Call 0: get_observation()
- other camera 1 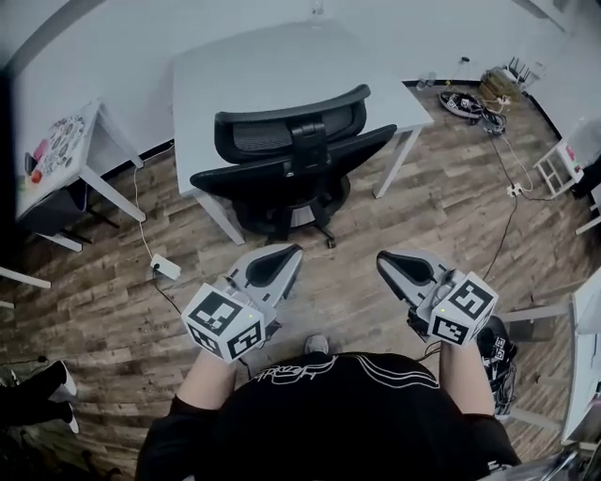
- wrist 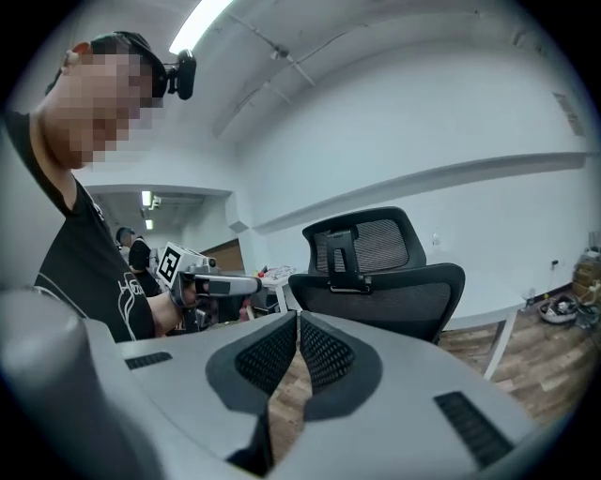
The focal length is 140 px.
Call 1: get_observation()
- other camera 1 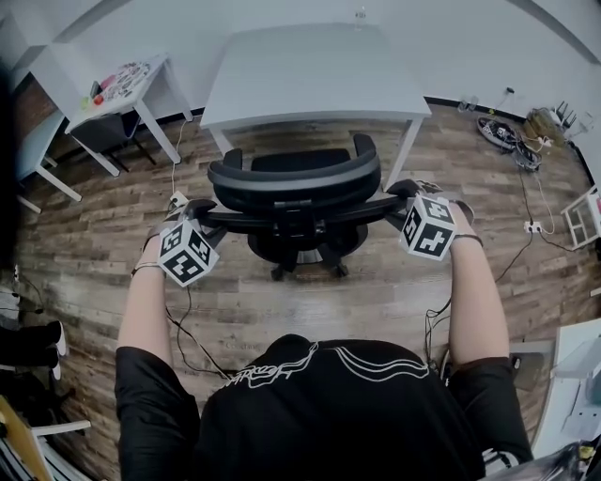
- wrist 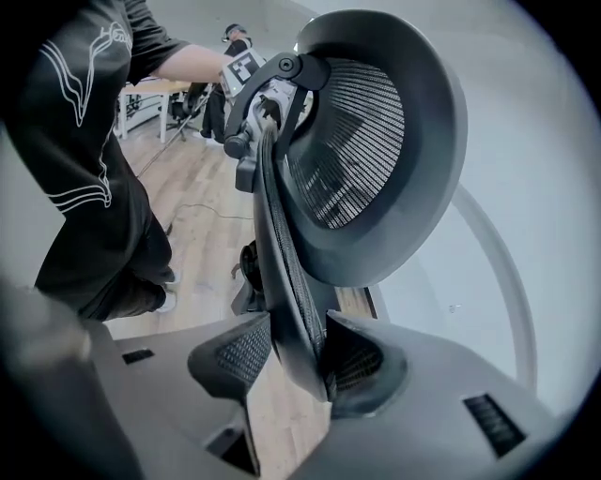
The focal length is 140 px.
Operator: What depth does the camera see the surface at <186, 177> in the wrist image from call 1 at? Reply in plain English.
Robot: The camera sees the surface at <186, 177> in the wrist image from call 1 at a depth of 115 centimeters.
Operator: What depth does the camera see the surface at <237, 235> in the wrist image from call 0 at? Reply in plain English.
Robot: The distance from the camera to the surface at <237, 235> in the wrist image from call 0 comes out to 246 centimeters.
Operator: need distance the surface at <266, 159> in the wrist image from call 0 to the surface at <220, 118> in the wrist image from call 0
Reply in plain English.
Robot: The distance from the surface at <266, 159> in the wrist image from call 0 to the surface at <220, 118> in the wrist image from call 0 is 110 centimeters.
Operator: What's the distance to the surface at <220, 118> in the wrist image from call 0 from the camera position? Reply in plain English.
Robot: The distance between the lens and the surface at <220, 118> in the wrist image from call 0 is 162 centimeters.
